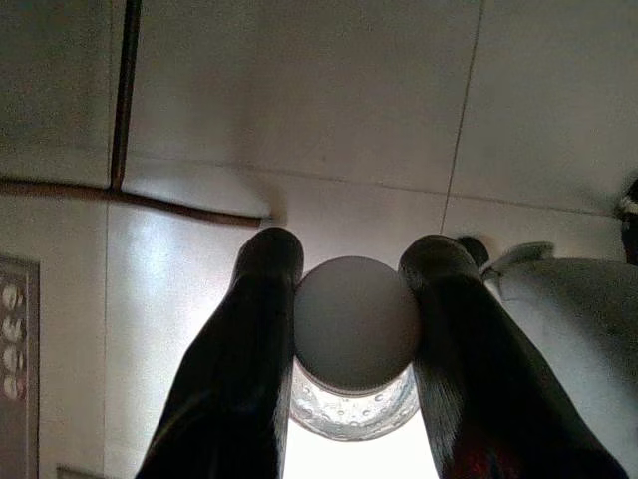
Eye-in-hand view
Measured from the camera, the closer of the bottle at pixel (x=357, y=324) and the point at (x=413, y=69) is the bottle at pixel (x=357, y=324).
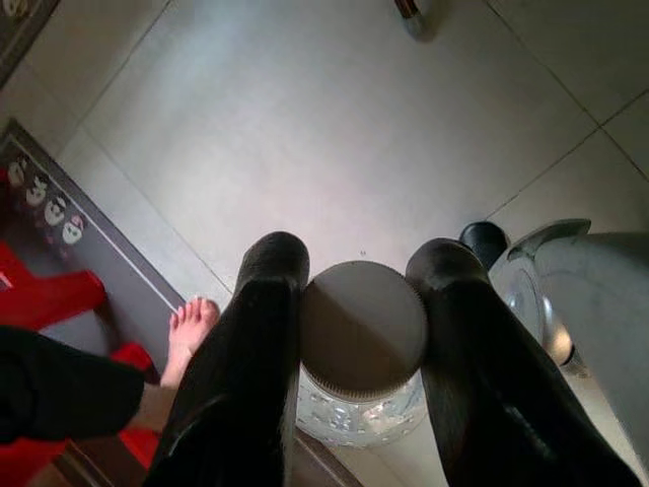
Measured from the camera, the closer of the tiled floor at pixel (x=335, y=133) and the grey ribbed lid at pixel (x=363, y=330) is the grey ribbed lid.
